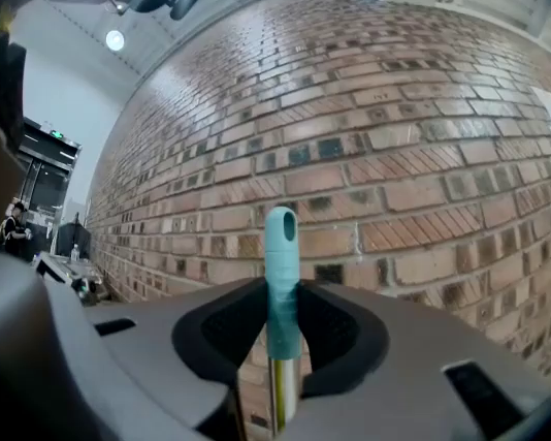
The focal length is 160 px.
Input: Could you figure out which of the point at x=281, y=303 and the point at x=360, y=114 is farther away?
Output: The point at x=360, y=114
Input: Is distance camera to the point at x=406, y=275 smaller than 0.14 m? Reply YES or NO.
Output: NO
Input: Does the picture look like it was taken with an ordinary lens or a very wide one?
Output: It looks like a very wide fisheye lens, since the rows of bricks curve across the view.
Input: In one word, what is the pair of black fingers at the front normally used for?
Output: Gripping
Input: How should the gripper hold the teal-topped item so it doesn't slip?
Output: Keep the black fingers closed firmly on both sides of its teal part.
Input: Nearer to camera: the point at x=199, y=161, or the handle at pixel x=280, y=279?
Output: The handle at pixel x=280, y=279
